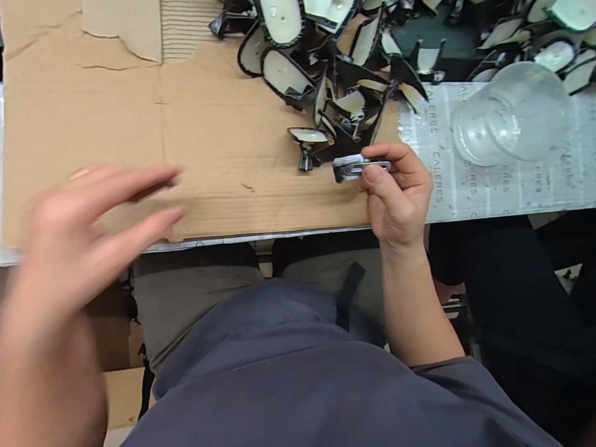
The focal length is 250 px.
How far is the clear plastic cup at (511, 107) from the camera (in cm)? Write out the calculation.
Edges: (453, 118), (570, 118)
Physical size ≈ 15.5 cm
Size in pixels = 570 − 453 = 117 px
Depth = focal length × physical size / size in pixels = 250 × 15.5 / 117 = 33.1 cm
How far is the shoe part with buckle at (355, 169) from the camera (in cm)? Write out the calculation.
Edges: (334, 176), (389, 161)
Physical size ≈ 5.8 cm
Size in pixels = √((389 − 334)² + (176 − 161)²) = 57 px
Depth = focal length × physical size / size in pixels = 250 × 5.8 / 57 = 25.4 cm
